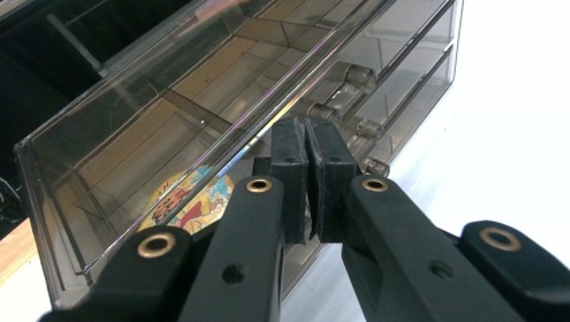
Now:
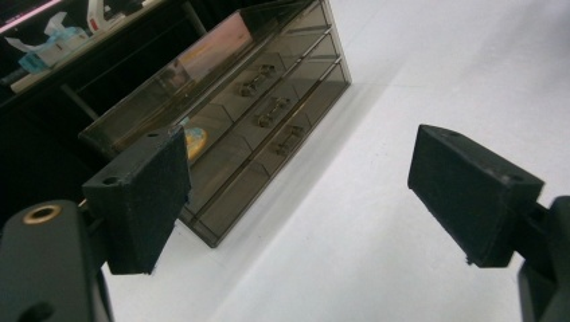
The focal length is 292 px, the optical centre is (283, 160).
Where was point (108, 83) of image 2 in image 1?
[103, 17]
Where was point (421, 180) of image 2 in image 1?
on the gripper
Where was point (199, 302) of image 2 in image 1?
out of view
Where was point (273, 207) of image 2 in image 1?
[335, 298]
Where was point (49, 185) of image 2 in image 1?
hidden
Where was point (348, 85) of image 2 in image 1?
[448, 85]
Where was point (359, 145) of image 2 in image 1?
[483, 208]
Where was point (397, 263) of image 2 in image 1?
out of view
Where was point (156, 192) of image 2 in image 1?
on the gripper
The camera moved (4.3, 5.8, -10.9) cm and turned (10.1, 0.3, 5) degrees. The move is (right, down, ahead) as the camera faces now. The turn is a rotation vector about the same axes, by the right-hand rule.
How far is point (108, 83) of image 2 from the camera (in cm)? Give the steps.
In image 1: (103, 17)
Lens distortion: small
With the camera's turn undone = (103, 17) rotated by (-10.1, -0.3, -5) degrees = (103, 91)
Disparity in y = 91 - 83 = 8 px, too small to triangulate
Depth by eye ≈ 146.8 cm
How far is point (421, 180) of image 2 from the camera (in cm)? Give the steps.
In image 1: it moves with the camera, so can't triangulate
Depth by eye ≈ 10.0 cm
